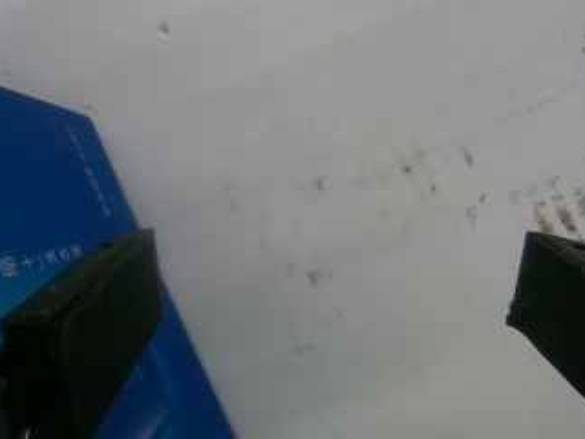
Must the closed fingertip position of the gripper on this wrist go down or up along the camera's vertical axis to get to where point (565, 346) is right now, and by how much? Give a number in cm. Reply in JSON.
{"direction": "down", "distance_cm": 1.8}

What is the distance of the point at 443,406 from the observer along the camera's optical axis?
22.0 centimetres

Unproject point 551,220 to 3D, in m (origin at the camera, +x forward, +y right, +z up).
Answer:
(0.206, 0.136, -0.001)

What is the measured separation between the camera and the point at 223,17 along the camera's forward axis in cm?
21.1

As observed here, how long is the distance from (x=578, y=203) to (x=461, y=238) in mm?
62

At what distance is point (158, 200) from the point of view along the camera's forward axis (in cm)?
22.3

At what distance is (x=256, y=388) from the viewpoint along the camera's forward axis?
0.228m

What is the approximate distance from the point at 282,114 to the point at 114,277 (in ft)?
0.511

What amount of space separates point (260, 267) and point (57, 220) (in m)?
0.102

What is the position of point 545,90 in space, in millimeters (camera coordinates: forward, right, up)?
(201, 130, 66)

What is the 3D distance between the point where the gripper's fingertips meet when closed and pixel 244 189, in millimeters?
114

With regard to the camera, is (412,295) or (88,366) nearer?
(88,366)

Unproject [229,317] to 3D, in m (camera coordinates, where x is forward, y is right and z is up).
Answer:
(0.225, -0.036, -0.056)

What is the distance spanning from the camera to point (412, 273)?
21.5 centimetres

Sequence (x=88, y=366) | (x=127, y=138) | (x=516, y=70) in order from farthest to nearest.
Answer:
(x=127, y=138), (x=516, y=70), (x=88, y=366)

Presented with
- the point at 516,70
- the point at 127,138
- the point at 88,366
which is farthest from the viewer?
the point at 127,138

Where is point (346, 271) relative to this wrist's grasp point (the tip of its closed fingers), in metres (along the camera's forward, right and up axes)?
(0.104, 0.019, -0.021)

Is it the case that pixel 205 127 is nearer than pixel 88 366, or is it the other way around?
pixel 88 366

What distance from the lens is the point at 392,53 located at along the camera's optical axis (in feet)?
0.674

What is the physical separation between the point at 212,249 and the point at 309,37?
0.126 meters

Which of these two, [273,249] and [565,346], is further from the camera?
[273,249]

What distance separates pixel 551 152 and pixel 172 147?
7.92 inches

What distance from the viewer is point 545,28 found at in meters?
0.198

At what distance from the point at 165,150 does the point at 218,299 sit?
88mm

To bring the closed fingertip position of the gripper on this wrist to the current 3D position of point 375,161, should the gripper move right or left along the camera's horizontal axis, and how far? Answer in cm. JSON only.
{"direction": "right", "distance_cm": 3.3}

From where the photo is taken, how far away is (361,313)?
0.219 metres

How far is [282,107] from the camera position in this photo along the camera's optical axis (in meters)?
0.213
